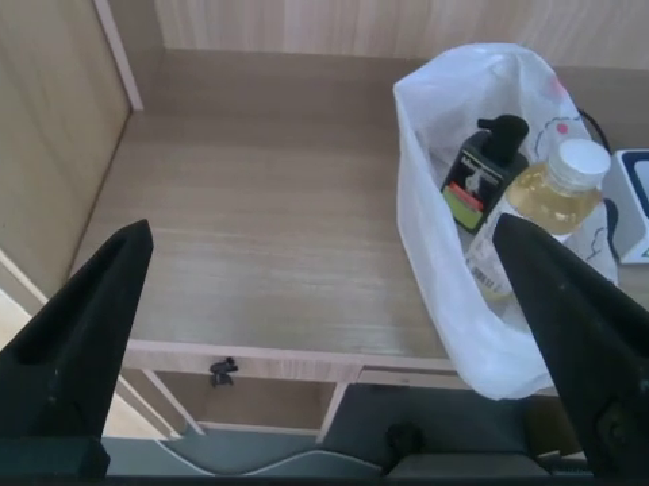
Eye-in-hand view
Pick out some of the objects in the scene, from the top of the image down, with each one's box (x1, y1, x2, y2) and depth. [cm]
white plastic bag: [393, 43, 617, 398], 49.9 cm
clear bottle with yellow liquid: [466, 139, 611, 301], 33.9 cm

